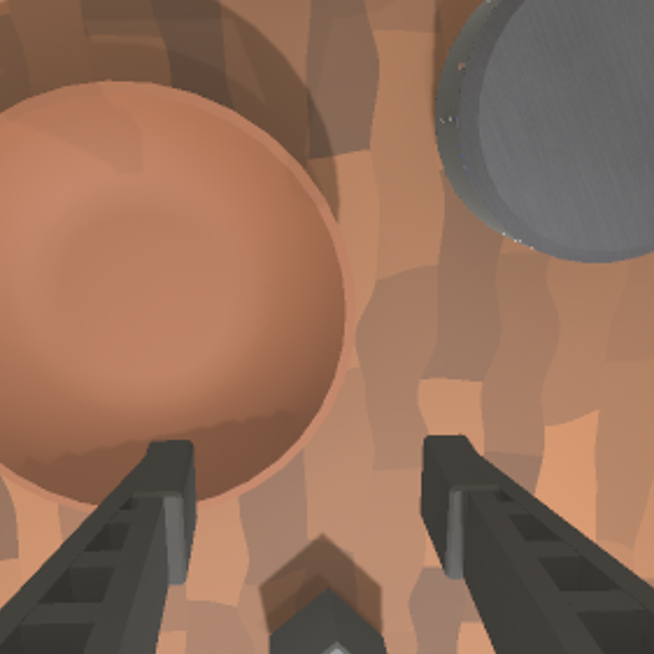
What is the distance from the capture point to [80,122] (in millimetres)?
193

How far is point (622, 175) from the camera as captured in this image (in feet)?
0.646

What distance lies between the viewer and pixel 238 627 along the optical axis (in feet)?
0.875

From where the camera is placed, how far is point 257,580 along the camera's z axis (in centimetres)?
26.2

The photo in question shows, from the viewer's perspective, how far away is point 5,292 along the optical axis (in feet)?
0.706

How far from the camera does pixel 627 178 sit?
19.7 cm

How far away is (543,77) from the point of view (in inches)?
7.38

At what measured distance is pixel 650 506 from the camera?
0.880 feet

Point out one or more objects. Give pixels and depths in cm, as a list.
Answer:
- bowl [126, 292]: 22.3 cm
- can [606, 96]: 19.0 cm

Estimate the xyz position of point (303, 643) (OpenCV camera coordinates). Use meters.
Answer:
(-0.009, 0.112, 0.249)
